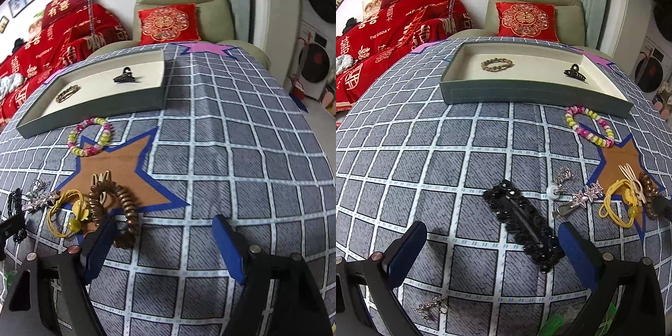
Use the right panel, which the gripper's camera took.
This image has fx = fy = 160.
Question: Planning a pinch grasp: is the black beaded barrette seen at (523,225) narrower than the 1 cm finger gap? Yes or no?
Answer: no

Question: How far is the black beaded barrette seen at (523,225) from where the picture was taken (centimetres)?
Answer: around 11.5 cm

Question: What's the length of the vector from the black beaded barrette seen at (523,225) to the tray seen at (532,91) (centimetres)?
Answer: around 15.5 cm

